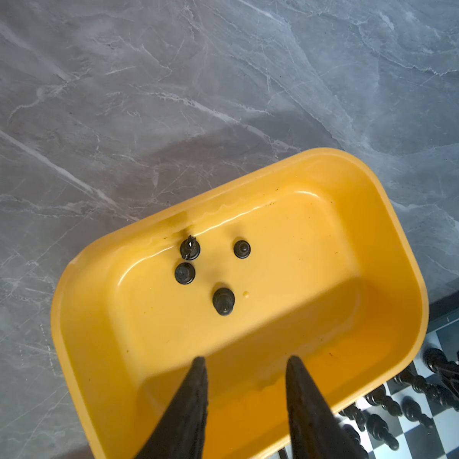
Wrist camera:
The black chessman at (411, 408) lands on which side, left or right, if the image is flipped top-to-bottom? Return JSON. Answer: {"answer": "right"}
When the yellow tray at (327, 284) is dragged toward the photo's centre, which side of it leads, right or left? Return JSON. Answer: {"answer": "left"}
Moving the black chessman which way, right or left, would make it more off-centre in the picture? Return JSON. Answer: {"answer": "right"}
